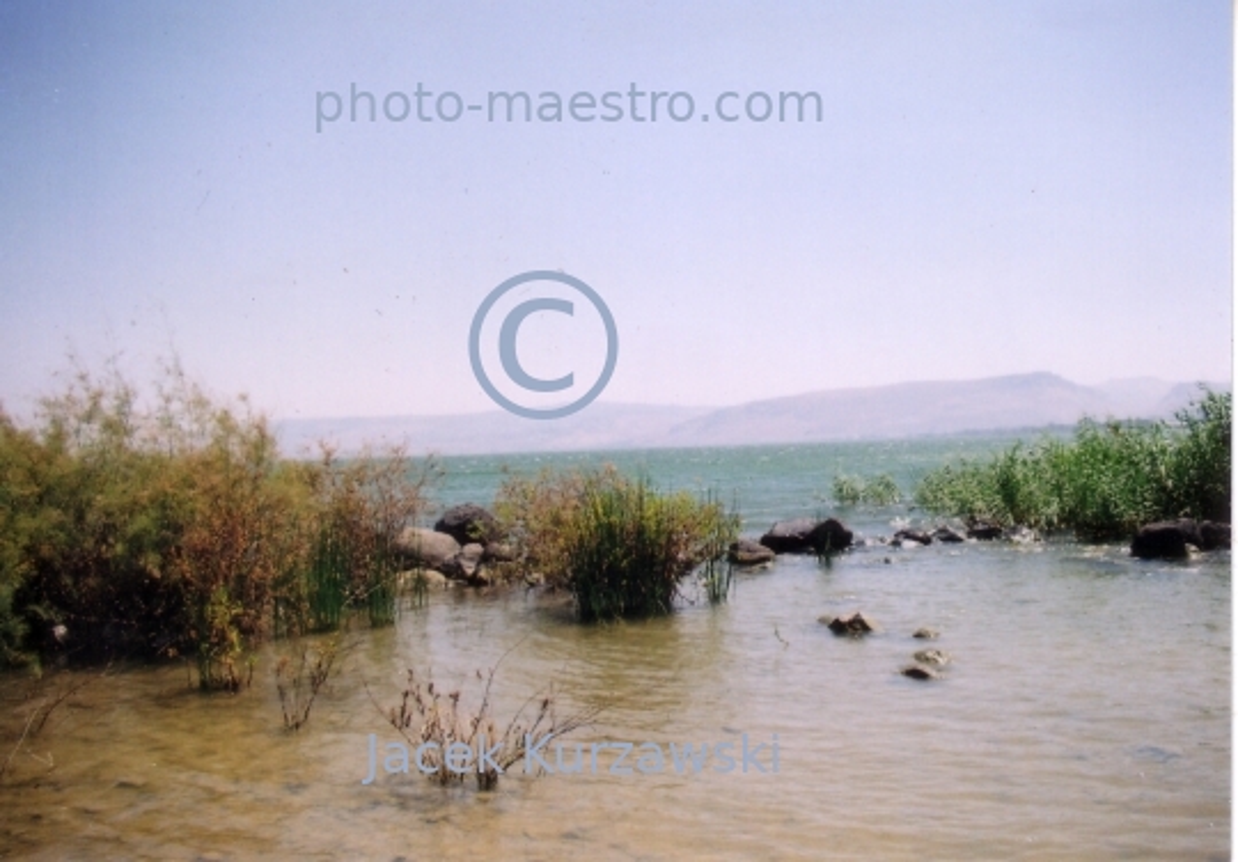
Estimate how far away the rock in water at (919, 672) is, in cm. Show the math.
Edges: (901, 668), (936, 678)
Real span ≈ 24.7 cm
Span in pixels = √((936 - 901)² + (678 - 668)²) = 36 px
Focal length ≈ 1050 px
Distance = focal length × real span / span in pixels = 1050 × 24.7 / 36 = 720.4 cm
